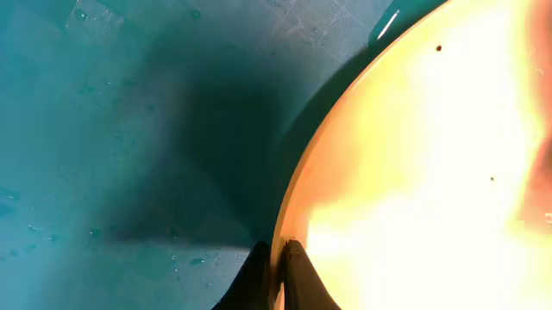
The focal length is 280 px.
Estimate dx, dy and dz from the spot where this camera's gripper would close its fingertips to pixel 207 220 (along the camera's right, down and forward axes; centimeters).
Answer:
(-2.4, -1.1, 0.3)

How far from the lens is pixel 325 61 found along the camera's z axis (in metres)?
0.086

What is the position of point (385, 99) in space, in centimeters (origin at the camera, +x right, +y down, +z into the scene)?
(3.5, -1.8, 9.0)

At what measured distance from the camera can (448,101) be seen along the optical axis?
9.1cm

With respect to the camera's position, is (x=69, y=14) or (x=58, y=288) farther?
(x=58, y=288)

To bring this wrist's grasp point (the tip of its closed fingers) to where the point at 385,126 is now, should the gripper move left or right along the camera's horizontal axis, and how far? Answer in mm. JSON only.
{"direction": "right", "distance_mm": 36}

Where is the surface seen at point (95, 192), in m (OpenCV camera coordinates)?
(-0.061, 0.012, 0.093)

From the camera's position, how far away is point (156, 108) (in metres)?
0.087

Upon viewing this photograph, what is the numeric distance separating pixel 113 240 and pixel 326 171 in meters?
0.078

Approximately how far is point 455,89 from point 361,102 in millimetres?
31

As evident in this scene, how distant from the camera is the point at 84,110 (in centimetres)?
8.6

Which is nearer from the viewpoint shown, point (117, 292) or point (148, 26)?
point (148, 26)

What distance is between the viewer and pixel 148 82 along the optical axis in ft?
0.278

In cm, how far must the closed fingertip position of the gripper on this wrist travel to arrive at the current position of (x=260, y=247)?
1.1

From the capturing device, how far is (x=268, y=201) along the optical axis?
97 millimetres

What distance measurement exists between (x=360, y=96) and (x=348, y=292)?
7.4cm

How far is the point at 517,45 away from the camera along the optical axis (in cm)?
8.7

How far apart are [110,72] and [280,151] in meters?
0.057

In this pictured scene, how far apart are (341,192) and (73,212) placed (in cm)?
9.2

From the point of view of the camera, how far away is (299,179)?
9.4cm

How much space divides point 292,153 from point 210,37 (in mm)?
44

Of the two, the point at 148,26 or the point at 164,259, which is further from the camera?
the point at 164,259

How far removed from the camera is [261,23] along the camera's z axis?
82 mm

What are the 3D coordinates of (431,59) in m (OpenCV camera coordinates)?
(0.048, -0.030, 0.087)

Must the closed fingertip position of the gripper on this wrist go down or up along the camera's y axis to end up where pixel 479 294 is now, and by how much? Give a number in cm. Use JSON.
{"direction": "down", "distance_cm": 2.3}
